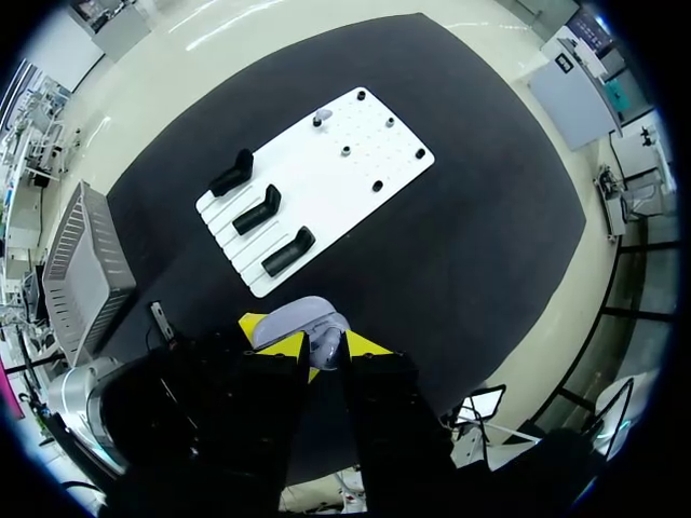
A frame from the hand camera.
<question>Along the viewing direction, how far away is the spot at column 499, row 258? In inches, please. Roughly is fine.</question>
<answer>11 inches</answer>
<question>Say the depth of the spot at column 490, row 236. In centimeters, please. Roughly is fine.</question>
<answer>28 centimeters</answer>
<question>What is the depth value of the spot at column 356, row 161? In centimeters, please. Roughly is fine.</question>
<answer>27 centimeters</answer>
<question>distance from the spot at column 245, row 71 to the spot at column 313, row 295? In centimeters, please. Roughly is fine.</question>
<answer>39 centimeters</answer>
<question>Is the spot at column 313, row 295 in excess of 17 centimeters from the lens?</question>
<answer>Yes</answer>
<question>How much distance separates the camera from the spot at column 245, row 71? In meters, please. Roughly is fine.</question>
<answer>0.28 meters</answer>
